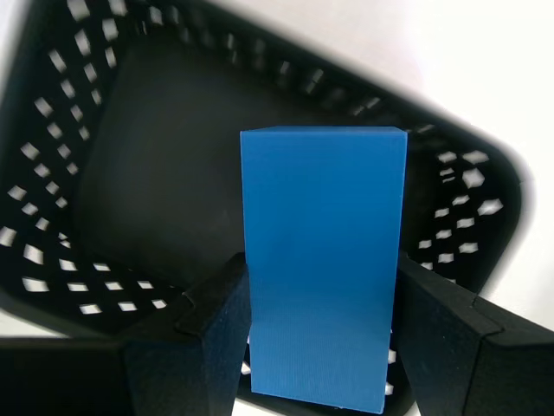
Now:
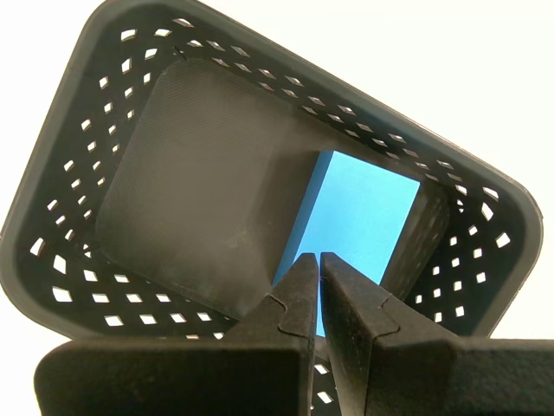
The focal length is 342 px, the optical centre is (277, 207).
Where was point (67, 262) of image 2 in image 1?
[43, 252]
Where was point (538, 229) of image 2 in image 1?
[520, 193]
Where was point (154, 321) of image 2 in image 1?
[134, 308]
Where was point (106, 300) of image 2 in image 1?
[85, 289]
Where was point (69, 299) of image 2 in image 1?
[45, 289]
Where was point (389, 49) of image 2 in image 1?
[363, 16]
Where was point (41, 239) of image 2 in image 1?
[10, 229]
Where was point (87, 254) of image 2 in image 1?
[66, 244]
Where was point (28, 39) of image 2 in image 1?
out of view
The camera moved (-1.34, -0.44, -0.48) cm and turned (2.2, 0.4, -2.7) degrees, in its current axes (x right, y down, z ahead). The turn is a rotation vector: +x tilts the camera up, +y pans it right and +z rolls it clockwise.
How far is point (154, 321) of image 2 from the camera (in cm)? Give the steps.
Same point in image 1: (134, 308)
Lens distortion: small
With the camera's turn undone = (134, 308) rotated by (-2.2, -0.4, 2.7) degrees = (124, 316)
Parallax in x = 124 - 154 = -30 px
Pixels from centre = 124 - 277 = -153 px
Depth = (focal length · move right - pixels from centre · move ahead) / parallax = (342 · (-1.34) - (-153) · (-0.48)) / (-30) = (-458.28 - 73.44) / (-30) = -531.72 / (-30) = 17.7 cm
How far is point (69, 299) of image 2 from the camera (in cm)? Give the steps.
Same point in image 1: (45, 289)
Lens distortion: small
With the camera's turn undone = (45, 289) rotated by (-2.2, -0.4, 2.7) degrees = (35, 292)
Parallax in x = 35 - 69 = -34 px
Pixels from centre = 35 - 277 = -242 px
Depth = (focal length · move right - pixels from centre · move ahead) / parallax = (342 · (-1.34) - (-242) · (-0.48)) / (-34) = (-458.28 - 116.16) / (-34) = -574.44 / (-34) = 16.9 cm
